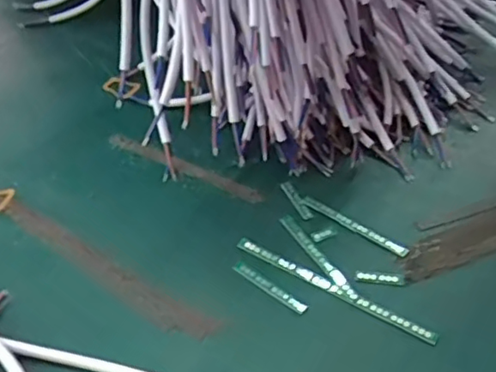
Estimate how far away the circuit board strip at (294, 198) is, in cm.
41.3
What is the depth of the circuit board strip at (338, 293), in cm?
36.4
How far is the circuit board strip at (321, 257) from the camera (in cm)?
38.0
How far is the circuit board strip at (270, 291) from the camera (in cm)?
36.4
